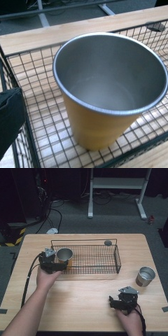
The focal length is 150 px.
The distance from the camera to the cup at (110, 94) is 0.185 metres.
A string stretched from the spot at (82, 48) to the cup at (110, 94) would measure 0.071 metres.
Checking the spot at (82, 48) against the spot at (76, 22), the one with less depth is the spot at (82, 48).
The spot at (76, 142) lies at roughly 0.188 metres from the camera.
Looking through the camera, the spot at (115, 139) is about 0.156 metres away.
